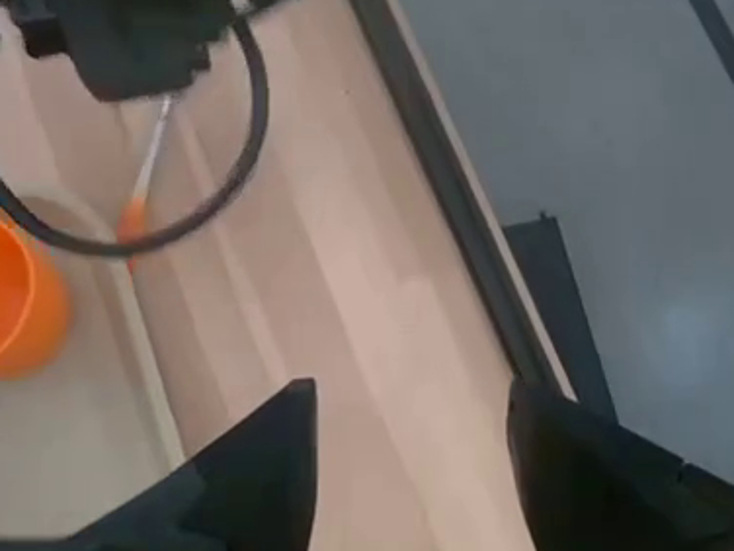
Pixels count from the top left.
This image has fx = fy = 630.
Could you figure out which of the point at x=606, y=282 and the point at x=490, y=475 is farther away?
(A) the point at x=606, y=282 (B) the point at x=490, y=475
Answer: (A) the point at x=606, y=282
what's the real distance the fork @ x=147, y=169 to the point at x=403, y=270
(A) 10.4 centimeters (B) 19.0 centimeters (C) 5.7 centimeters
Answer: (B) 19.0 centimeters
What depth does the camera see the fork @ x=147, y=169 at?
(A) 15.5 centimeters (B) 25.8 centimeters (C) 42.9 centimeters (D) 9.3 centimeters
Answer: (C) 42.9 centimeters
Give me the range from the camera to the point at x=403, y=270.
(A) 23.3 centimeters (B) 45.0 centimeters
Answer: (B) 45.0 centimeters
